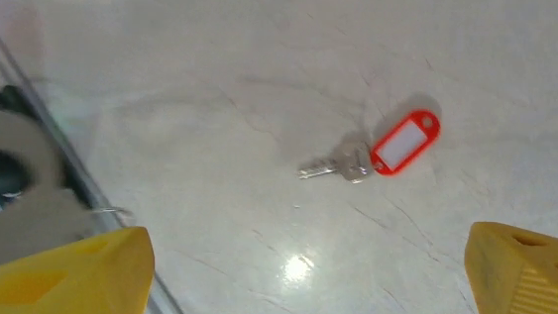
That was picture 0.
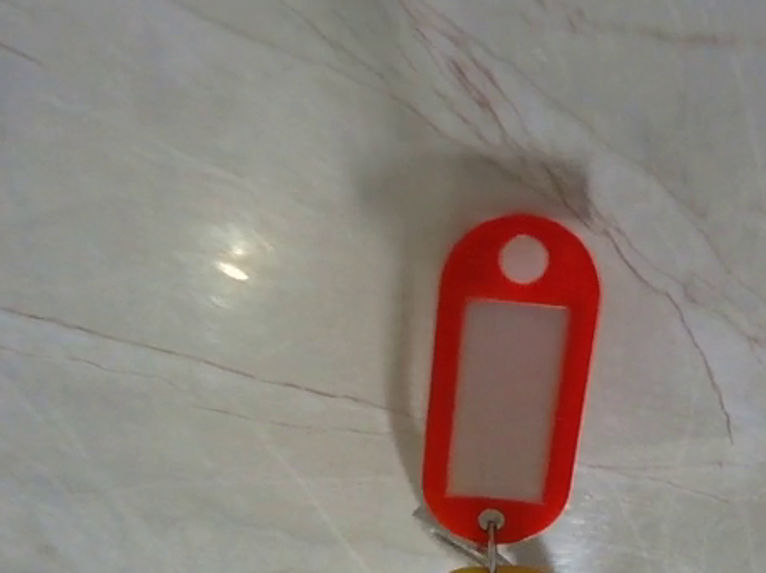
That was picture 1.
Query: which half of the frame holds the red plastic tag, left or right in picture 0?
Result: right
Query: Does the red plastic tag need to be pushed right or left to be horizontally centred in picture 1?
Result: left
